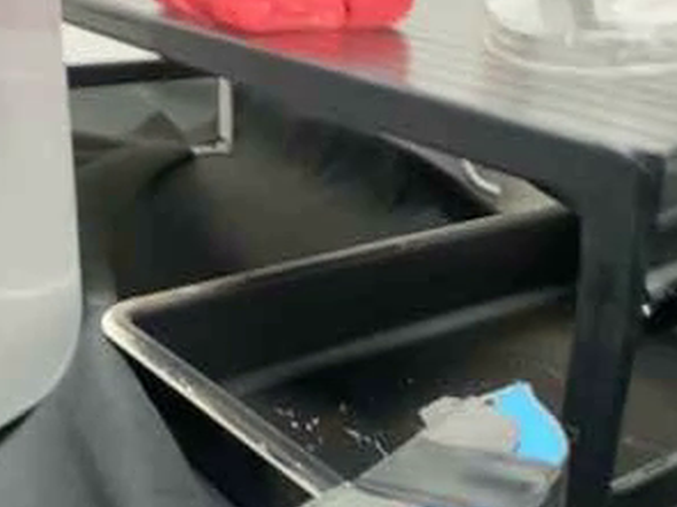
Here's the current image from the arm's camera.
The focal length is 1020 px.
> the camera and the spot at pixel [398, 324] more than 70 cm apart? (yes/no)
no
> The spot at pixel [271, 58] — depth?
27.7 cm
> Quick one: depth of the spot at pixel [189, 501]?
28.6 cm
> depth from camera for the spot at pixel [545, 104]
22.3 cm
